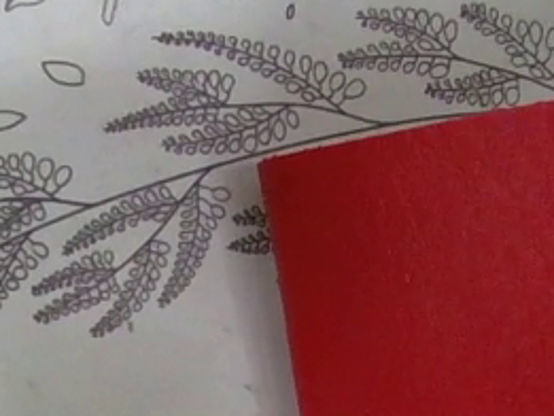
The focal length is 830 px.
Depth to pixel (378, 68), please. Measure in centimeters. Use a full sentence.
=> Pixel (378, 68) has a depth from the camera of 12.0 cm.
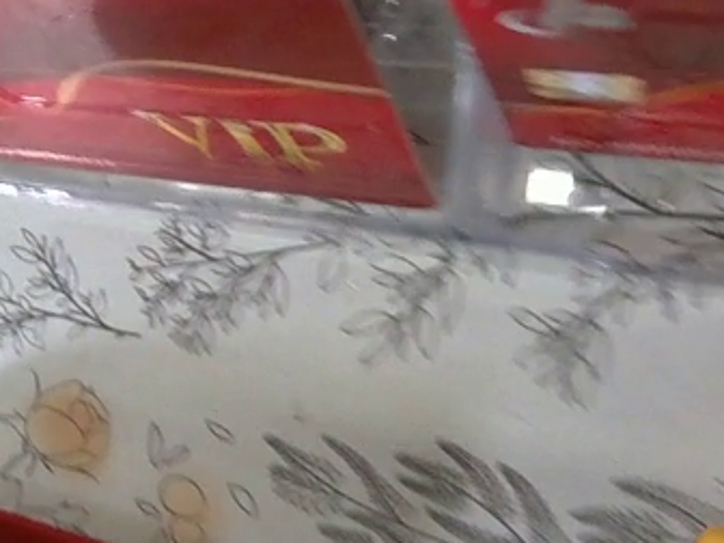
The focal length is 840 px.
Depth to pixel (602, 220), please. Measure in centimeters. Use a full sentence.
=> Pixel (602, 220) has a depth from the camera of 11.8 cm.
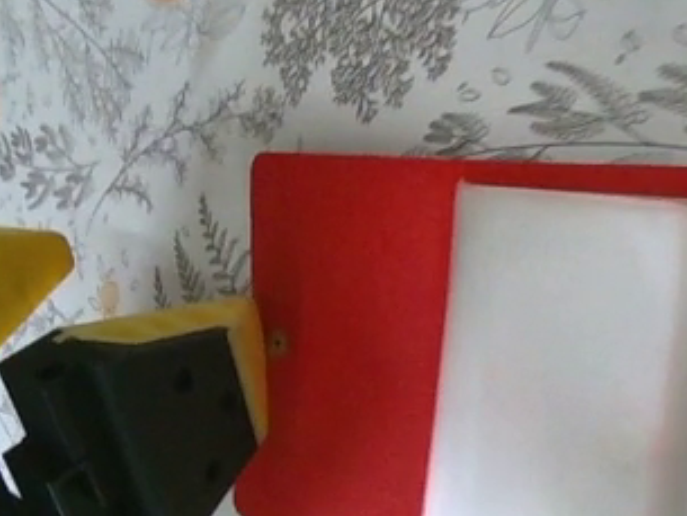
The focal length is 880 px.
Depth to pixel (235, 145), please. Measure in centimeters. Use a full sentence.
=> Pixel (235, 145) has a depth from the camera of 28.7 cm.
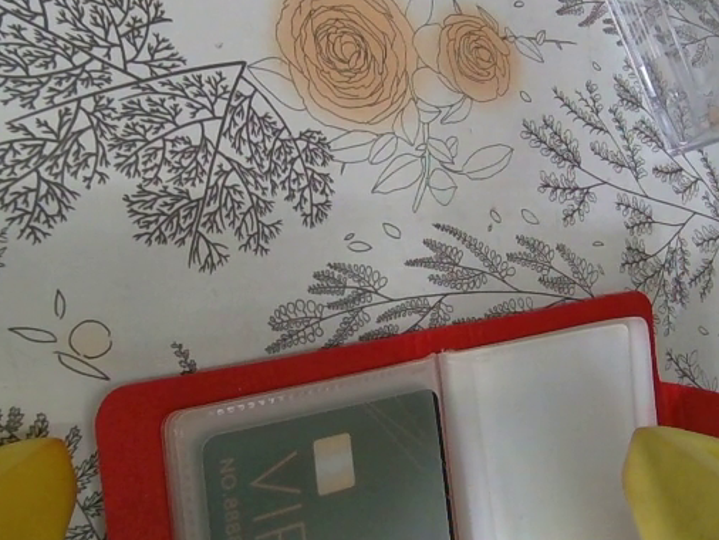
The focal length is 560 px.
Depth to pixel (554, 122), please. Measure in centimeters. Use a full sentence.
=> Pixel (554, 122) has a depth from the camera of 17.1 cm.
